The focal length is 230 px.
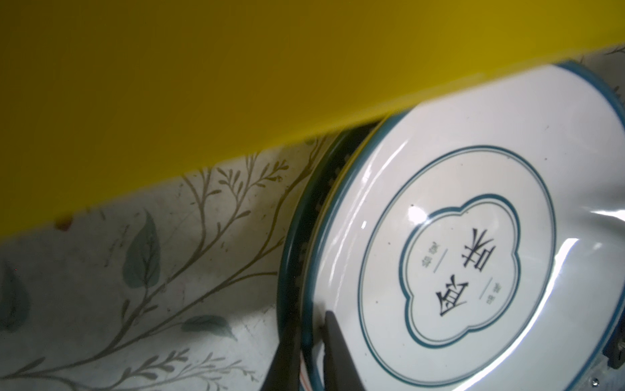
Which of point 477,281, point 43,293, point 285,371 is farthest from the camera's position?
point 477,281

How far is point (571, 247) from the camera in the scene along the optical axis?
0.139m

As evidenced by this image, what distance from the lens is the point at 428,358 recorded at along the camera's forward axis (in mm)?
128

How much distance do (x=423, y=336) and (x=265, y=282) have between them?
91mm

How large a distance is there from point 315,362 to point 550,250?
0.152 meters

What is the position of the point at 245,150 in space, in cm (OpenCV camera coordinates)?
(-3.1, -1.9, 10.5)

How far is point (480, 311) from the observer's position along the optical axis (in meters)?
0.131

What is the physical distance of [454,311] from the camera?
127mm

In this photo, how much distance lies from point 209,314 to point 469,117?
147 mm

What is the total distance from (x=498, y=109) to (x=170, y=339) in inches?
7.07

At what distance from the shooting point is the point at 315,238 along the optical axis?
0.278ft

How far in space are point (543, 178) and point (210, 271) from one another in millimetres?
178

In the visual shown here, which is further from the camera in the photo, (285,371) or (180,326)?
(180,326)

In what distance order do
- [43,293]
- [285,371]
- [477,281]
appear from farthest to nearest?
[477,281]
[43,293]
[285,371]

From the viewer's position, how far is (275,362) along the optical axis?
68 mm

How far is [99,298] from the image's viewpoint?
9.4 cm

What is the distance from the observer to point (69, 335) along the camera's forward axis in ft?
0.302

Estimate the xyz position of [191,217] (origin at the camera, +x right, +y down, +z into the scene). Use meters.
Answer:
(-0.054, 0.009, 0.101)

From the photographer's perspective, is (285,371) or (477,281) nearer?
(285,371)

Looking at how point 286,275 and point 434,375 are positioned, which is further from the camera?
point 434,375

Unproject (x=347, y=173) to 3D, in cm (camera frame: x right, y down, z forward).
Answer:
(1.3, -0.8, 8.5)

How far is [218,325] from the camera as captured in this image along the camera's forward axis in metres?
0.111

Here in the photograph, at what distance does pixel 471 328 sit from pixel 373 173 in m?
0.113
